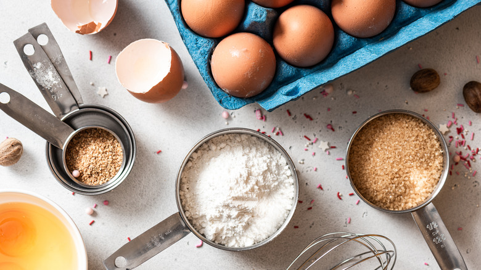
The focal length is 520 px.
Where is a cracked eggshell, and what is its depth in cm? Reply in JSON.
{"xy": [150, 70], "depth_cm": 36.1}
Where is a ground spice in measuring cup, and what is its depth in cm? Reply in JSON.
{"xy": [94, 156], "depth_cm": 35.8}
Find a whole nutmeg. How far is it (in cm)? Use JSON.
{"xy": [425, 80], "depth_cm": 36.6}
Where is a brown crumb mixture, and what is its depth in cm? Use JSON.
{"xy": [395, 161], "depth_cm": 35.6}
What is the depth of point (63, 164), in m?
0.358
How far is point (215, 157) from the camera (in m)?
0.351
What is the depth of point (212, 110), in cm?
37.3
